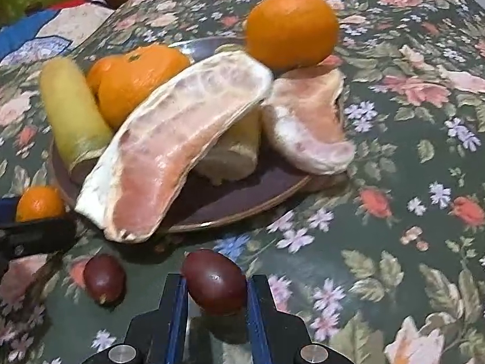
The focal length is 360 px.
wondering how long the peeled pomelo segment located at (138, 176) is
Approx. 11.4 centimeters
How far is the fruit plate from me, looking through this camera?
Approx. 18.5 centimeters
